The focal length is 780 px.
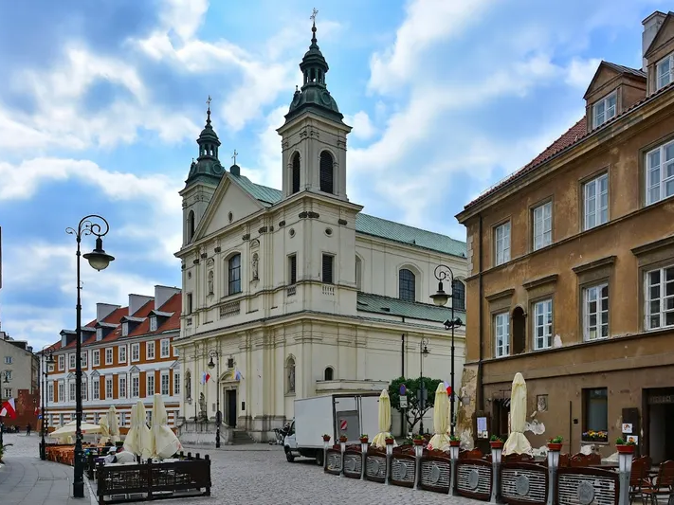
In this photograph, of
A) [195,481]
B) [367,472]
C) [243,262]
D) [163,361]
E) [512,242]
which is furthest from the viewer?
[163,361]

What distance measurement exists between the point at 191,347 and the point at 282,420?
43.3 ft

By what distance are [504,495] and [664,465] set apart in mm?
3732

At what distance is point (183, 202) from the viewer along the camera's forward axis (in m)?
63.4

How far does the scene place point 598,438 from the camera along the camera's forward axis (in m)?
20.9

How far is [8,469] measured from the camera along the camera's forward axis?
1134 inches

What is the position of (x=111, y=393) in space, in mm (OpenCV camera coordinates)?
(-21778, 13634, 74693)

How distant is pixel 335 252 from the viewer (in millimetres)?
50688

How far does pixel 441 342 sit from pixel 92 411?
127 feet

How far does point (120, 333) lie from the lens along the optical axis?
254ft

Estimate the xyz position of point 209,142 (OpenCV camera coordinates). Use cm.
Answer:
(-1046, -905, 6376)

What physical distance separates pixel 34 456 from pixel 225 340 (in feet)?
56.5

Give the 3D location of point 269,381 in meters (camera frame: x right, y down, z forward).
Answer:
(-4.40, 8.42, 50.60)

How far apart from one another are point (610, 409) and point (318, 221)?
3120cm

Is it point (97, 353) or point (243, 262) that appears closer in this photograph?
point (243, 262)

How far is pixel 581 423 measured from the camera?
21835 millimetres

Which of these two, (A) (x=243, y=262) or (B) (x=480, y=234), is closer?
(B) (x=480, y=234)

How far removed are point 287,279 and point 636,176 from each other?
32.3 meters

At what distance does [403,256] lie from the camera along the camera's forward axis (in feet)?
196

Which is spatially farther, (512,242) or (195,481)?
(512,242)

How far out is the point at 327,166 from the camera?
51841 mm

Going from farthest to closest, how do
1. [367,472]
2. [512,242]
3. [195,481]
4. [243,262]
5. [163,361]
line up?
[163,361] > [243,262] > [512,242] > [367,472] > [195,481]

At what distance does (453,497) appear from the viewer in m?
17.6
